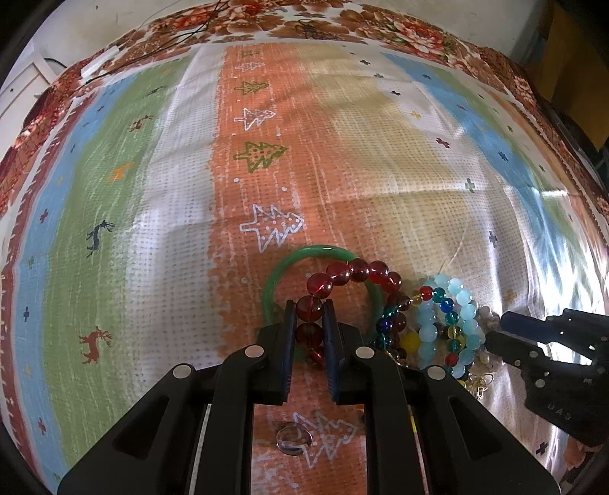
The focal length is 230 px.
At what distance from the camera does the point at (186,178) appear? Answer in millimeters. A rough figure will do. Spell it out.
One hundred sixty-four millimetres
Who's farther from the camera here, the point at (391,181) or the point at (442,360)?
The point at (391,181)
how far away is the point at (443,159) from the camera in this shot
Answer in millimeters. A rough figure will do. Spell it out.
One hundred ninety-eight millimetres
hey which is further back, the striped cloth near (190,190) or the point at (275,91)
The point at (275,91)
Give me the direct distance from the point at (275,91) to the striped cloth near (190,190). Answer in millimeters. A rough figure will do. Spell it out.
One hundred sixty-four millimetres
